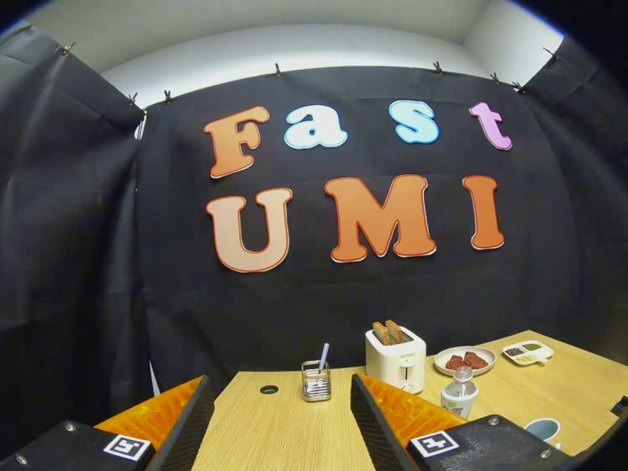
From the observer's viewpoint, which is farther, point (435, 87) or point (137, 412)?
point (435, 87)

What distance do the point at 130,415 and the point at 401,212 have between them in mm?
928

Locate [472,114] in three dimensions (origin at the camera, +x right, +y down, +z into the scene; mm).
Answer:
(728, -646, 981)

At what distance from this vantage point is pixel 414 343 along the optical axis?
58.6 cm

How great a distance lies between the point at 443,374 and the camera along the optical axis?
2.110 ft

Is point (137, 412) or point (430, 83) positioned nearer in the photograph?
point (137, 412)

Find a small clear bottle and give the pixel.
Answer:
(460, 393)

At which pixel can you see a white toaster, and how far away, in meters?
[397, 357], 0.558 meters

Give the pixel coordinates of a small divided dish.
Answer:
(527,352)

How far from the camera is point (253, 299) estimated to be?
87.4 centimetres

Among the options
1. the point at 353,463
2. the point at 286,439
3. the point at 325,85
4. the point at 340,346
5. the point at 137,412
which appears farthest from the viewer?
the point at 325,85

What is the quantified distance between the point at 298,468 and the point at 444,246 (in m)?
0.85

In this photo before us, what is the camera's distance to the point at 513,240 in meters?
0.87

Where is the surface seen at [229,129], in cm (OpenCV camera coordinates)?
(-32.3, -49.7, 99.9)

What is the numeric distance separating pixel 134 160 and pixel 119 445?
4.140 feet

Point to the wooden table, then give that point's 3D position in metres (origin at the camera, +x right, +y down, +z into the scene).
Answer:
(276,466), at (-0.051, 0.470, 0.319)

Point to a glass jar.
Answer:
(316,380)

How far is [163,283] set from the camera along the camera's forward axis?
894 millimetres

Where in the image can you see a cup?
(544, 431)

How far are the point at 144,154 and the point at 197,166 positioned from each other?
31.2 centimetres

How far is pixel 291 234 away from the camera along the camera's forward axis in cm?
90.6

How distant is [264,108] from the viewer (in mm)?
1014

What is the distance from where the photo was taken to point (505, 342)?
0.75 m
